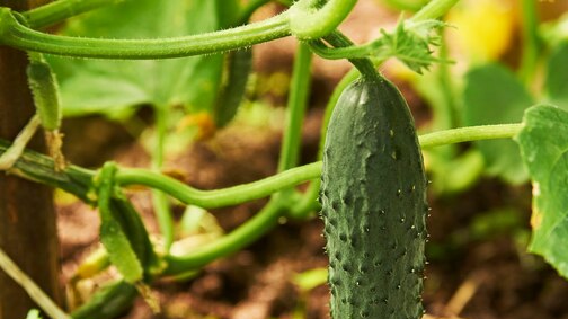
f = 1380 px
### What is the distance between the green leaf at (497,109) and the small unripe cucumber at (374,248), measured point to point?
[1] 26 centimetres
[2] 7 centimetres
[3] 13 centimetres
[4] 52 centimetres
1

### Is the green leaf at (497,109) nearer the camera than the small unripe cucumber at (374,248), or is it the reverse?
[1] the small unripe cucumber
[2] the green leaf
1

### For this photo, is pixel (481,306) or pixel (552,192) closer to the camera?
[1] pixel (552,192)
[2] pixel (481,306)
1

